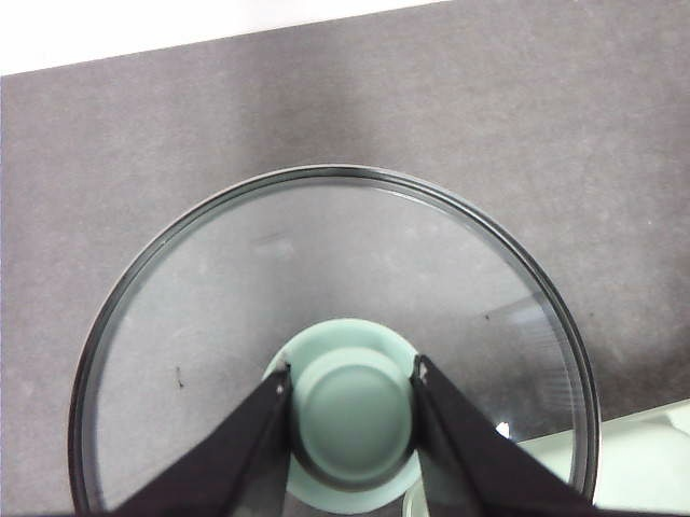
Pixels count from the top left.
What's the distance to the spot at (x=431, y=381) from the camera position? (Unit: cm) Approx. 10.5 cm
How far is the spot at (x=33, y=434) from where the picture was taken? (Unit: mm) Approx. 337 mm
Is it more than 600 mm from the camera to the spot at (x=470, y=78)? No
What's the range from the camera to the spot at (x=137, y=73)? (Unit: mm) Approx. 423 mm
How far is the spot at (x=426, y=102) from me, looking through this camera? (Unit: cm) Approx. 42.5 cm
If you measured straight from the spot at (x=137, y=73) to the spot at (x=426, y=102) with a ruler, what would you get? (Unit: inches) Approx. 9.8 in
